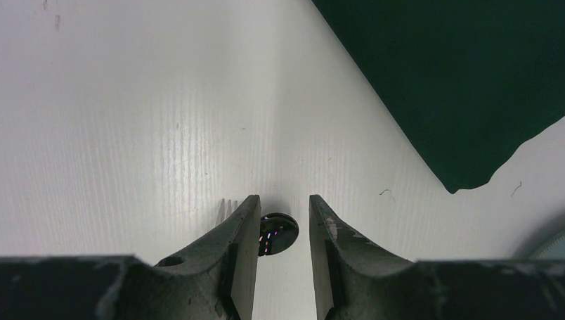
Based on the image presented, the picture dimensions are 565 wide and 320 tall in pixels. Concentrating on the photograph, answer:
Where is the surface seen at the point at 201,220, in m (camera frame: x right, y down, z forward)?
(-0.072, 0.054, 0.269)

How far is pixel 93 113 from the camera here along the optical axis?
0.24 m

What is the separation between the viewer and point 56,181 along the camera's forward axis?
0.825ft

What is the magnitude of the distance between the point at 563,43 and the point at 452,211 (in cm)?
16.4

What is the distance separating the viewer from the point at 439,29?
233 mm

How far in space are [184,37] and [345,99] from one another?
13.8 centimetres

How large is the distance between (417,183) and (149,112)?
242 mm

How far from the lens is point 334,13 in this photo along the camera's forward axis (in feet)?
0.75

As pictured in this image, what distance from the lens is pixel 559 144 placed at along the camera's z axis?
28.3 cm

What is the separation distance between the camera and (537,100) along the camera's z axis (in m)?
0.24

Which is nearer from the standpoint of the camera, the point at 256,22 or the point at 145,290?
the point at 145,290

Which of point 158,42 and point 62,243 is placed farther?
point 62,243

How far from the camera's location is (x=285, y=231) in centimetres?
25.7

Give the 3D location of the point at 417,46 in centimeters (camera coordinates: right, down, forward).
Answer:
(10.5, -8.8, 23.3)

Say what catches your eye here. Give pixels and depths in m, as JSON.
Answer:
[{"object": "spoon", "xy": [277, 235], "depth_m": 0.258}]

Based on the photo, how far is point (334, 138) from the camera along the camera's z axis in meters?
0.26

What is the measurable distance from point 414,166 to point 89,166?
0.28 metres

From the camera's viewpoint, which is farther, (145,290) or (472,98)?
(472,98)
